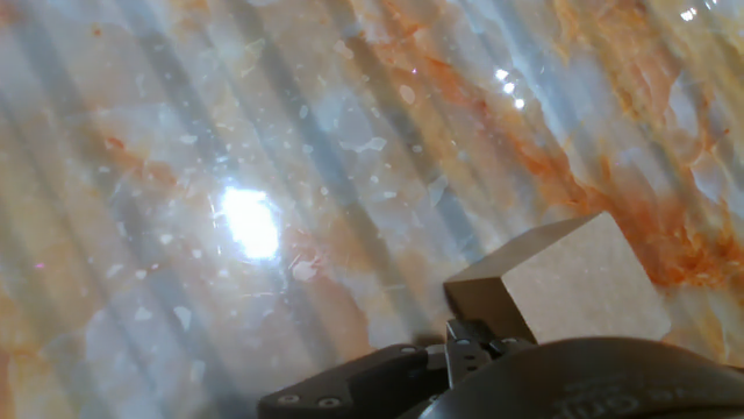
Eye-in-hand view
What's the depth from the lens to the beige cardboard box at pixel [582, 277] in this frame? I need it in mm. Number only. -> 212
